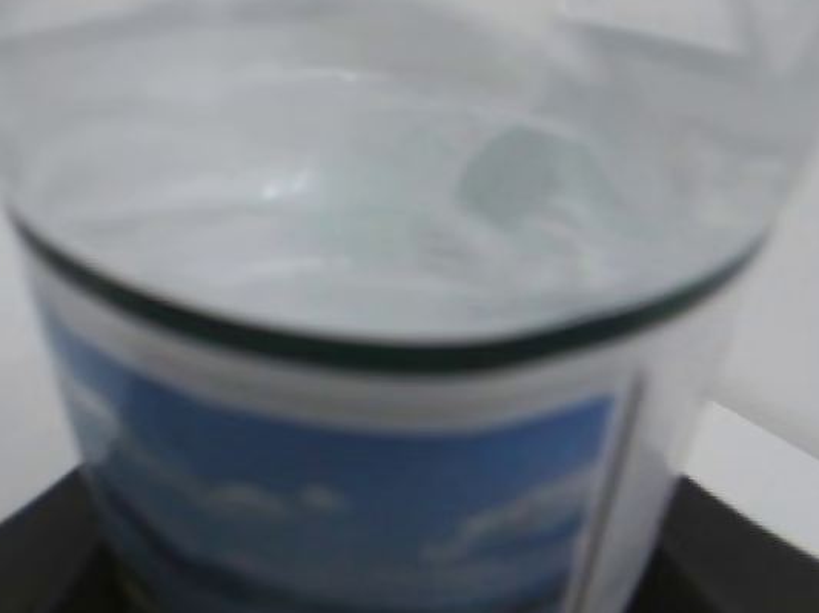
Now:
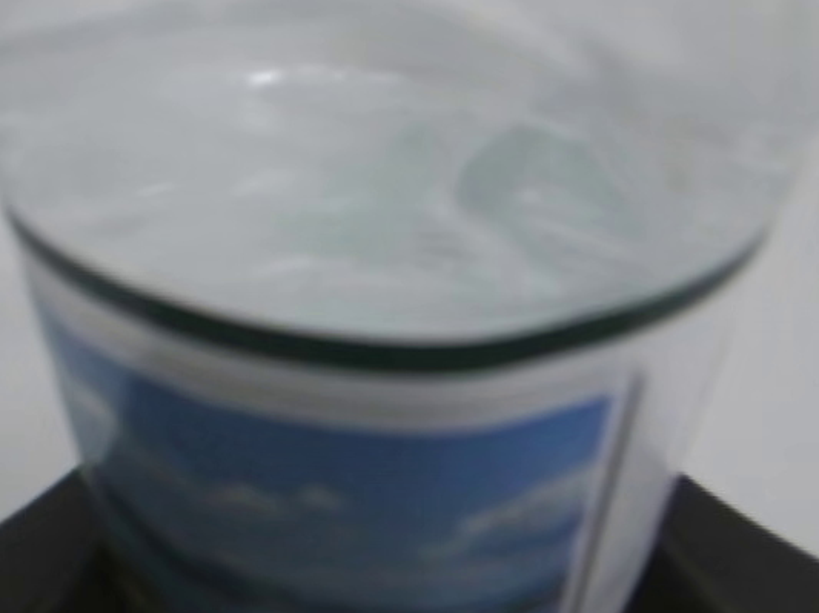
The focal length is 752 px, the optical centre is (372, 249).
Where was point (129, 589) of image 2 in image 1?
on the gripper
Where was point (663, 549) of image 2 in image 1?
on the gripper
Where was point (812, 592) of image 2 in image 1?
on the gripper
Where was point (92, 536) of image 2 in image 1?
on the gripper
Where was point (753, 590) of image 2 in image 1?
on the gripper
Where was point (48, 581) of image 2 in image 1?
on the gripper
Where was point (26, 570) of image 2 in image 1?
on the gripper
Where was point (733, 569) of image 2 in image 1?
on the gripper
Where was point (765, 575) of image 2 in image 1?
on the gripper
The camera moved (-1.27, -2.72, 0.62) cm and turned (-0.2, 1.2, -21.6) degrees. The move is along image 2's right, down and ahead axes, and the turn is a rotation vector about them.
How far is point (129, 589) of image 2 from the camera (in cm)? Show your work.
In image 1: it moves with the camera, so can't triangulate
Depth ≈ 7.8 cm
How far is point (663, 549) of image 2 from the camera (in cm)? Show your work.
In image 1: it moves with the camera, so can't triangulate
Depth ≈ 7.3 cm
